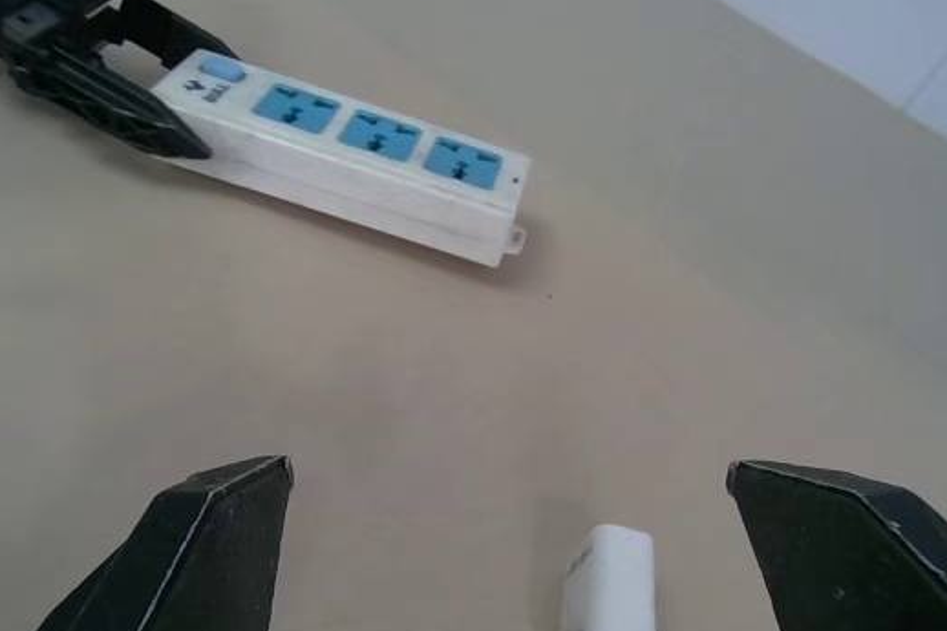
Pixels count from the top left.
Query: If someone denied that the white charger is nearer the camera than the blue switch, would they be right or wrong?
Result: wrong
Query: If a function returns true when its first argument is nearer the camera, does `check(the white charger, the blue switch)` return true?
Result: yes
Query: With pixel rows counted downward from the top edge, which has the larger row number, the white charger or the blue switch?
Result: the white charger
Query: If the white charger got shoved away from the blue switch, would it move to the right from the camera's view?
Result: yes
Query: Which direction word would mislead someone about where the long white plastic power strip is relative to the white charger, right or left?
Result: right
Query: Should someone behind the camera, looking the same way, grab the long white plastic power strip with their right or left hand if they want to reach across their body?
Result: right
